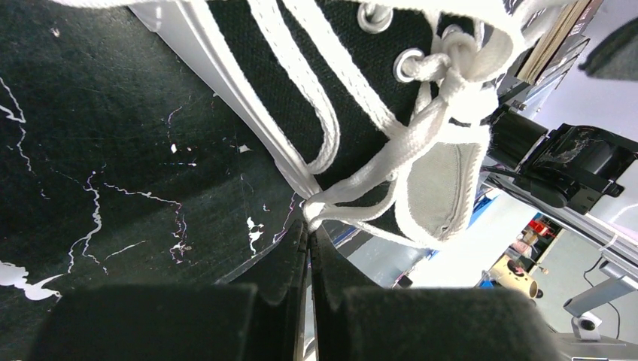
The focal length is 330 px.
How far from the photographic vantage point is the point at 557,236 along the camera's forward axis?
9.706 ft

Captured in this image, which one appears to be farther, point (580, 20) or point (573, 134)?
point (580, 20)

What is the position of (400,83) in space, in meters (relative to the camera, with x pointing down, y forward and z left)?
(-0.027, 0.087, -0.023)

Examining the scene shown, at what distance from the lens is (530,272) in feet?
9.005

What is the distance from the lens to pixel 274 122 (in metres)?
0.095

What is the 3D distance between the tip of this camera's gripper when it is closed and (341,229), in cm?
16.7

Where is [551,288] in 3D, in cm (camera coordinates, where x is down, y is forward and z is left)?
(85.2, 261.2, -194.1)

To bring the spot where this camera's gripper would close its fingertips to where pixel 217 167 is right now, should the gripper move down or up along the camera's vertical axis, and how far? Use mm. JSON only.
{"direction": "up", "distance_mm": 25}

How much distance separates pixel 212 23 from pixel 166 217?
10.3 centimetres

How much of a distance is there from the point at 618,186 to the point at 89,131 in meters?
0.428

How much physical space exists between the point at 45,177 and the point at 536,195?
1.453 ft

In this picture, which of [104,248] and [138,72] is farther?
[104,248]

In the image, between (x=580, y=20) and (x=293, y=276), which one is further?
(x=580, y=20)

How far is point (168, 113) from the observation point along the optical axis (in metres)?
0.118

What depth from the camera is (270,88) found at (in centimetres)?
8.5

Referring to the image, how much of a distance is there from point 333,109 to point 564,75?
26.61 inches

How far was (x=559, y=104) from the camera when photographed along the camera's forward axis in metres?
0.602

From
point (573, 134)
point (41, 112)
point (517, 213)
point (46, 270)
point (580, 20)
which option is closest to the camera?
point (41, 112)

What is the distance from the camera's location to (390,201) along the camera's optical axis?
12.2 cm

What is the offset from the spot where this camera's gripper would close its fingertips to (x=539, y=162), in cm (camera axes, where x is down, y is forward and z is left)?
(-4.1, 21.3, -25.6)

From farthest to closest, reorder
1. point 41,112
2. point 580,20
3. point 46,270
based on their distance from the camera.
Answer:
1. point 580,20
2. point 46,270
3. point 41,112

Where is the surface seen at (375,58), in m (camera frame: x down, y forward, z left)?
(-0.031, 0.081, -0.016)

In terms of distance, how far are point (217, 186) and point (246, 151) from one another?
2.2 cm

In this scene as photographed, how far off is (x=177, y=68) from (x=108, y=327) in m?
0.099

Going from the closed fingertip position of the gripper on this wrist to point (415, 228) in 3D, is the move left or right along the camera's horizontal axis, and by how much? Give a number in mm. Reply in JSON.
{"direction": "right", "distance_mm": 47}

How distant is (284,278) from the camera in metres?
0.078

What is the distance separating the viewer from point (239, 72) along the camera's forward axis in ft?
0.265
